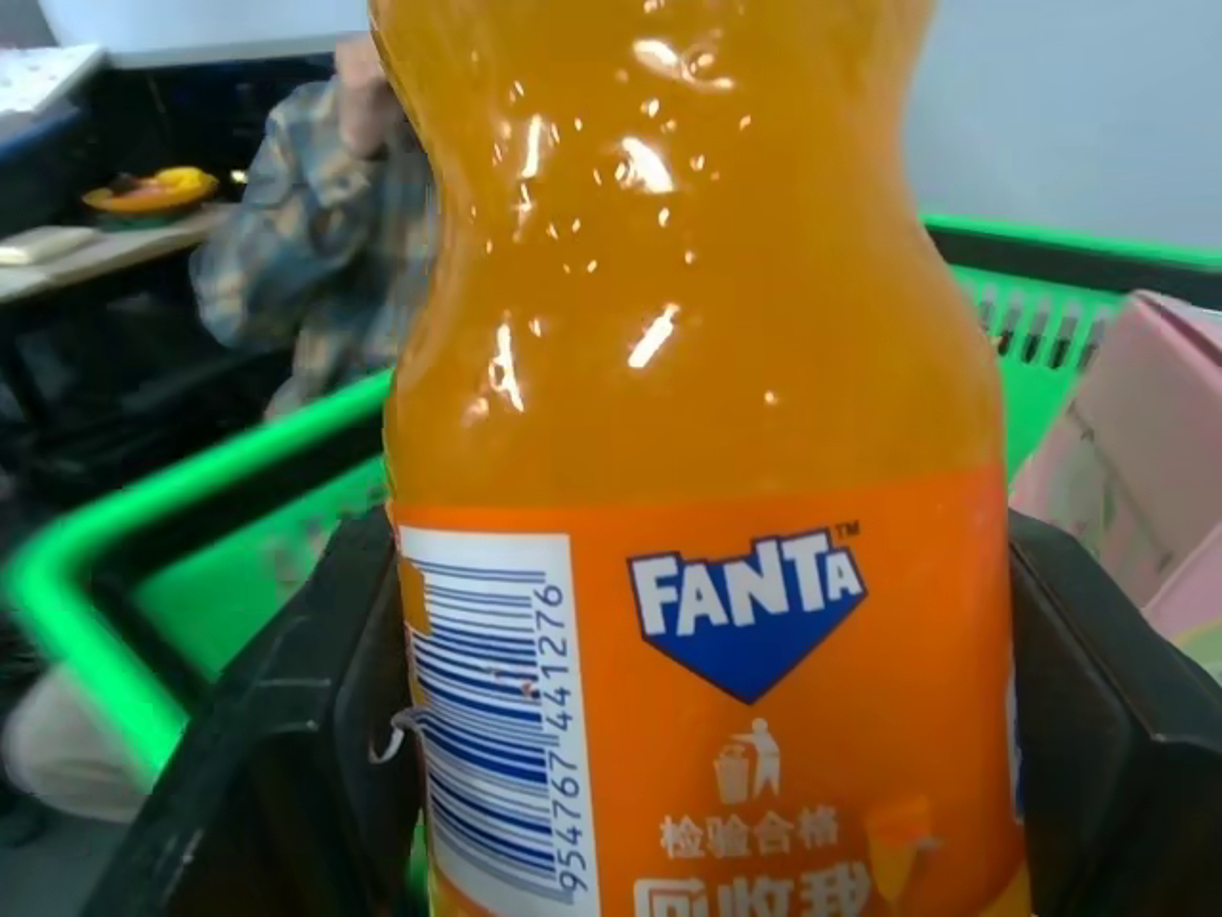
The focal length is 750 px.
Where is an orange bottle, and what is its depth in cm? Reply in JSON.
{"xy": [697, 383], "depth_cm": 6.0}
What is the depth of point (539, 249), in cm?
6.6
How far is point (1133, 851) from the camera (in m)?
0.063
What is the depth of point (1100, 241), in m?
0.332
